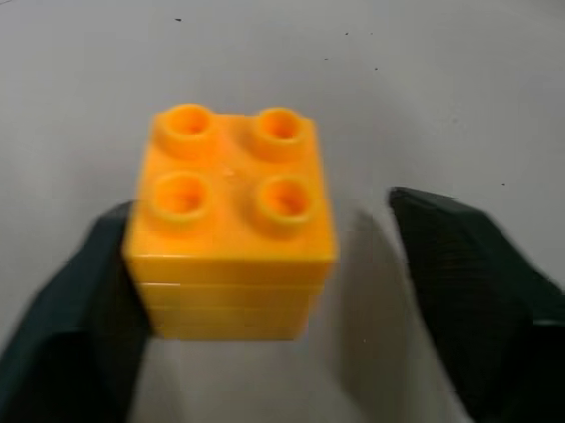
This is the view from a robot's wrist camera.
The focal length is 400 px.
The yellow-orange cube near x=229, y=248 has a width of 34mm.
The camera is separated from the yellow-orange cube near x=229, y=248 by 63mm.
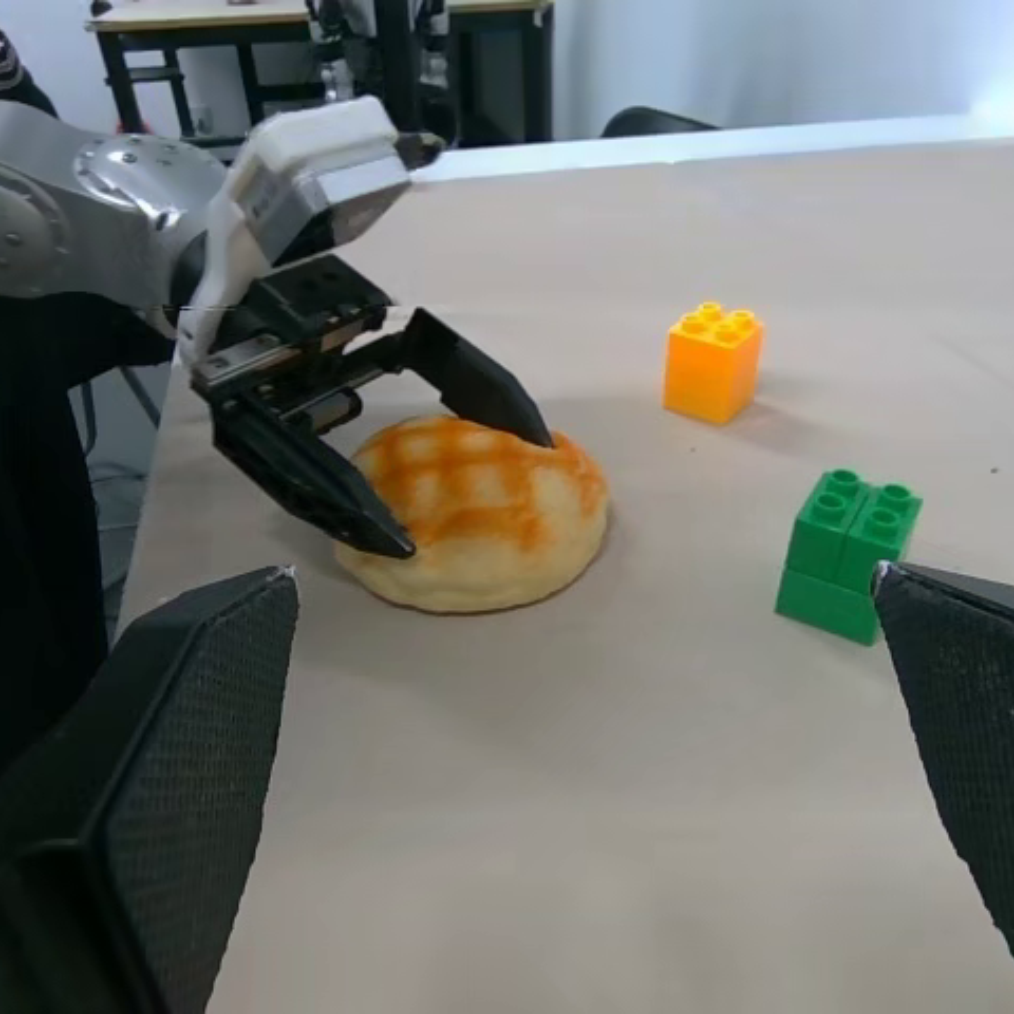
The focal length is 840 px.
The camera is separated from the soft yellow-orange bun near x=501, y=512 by 261mm.
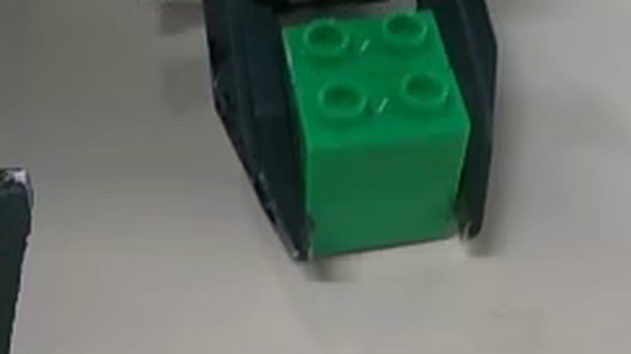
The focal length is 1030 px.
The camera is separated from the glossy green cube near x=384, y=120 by 189mm.
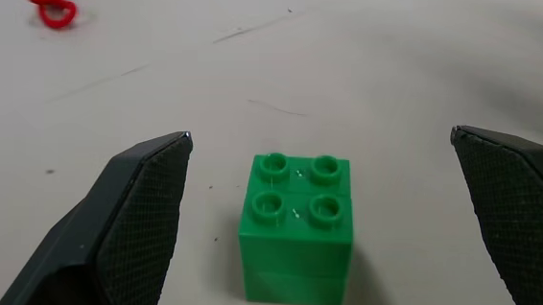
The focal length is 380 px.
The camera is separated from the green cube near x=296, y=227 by 107mm.
